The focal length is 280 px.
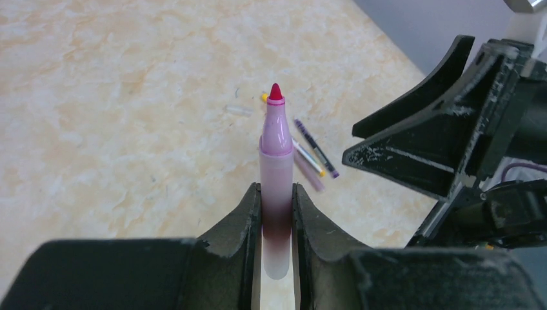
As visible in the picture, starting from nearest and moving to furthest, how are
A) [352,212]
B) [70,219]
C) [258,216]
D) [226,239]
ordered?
[226,239] → [258,216] → [70,219] → [352,212]

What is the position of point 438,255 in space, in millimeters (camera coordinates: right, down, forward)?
(19, 12, 33)

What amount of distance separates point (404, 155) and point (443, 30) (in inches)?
22.92

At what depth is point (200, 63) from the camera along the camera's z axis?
0.453 metres

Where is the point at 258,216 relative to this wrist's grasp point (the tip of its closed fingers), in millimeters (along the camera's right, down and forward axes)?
(-7, 4, -45)

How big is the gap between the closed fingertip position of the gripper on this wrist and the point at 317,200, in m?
0.284

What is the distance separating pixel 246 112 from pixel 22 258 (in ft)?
1.048

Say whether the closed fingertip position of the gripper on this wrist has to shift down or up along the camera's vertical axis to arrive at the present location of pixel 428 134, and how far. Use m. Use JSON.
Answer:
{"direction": "up", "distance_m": 0.033}

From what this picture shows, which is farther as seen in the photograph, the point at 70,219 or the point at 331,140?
the point at 331,140

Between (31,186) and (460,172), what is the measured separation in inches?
16.66

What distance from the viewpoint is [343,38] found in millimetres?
595

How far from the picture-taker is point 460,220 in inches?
18.27

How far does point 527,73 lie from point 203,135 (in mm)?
353

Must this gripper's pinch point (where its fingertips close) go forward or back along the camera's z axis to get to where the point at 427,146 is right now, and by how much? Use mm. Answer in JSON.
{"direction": "forward", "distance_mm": 43}

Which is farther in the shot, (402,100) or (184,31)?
(184,31)

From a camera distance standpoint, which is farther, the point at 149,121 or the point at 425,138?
the point at 149,121

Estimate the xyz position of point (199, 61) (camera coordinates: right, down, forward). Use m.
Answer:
(-0.128, -0.153, 0.454)

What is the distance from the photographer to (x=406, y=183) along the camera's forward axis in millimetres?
207

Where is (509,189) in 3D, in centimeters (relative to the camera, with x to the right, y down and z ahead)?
(32.5, 4.8, 38.7)

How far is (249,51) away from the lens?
1.627ft

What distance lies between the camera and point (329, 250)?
69 millimetres

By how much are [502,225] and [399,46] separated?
452mm

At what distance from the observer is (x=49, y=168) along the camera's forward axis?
32.6 centimetres

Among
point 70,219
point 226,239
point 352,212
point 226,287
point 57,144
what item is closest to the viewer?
point 226,287

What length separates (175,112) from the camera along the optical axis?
406 mm

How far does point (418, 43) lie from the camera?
676mm

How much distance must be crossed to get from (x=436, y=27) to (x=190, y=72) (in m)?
0.559
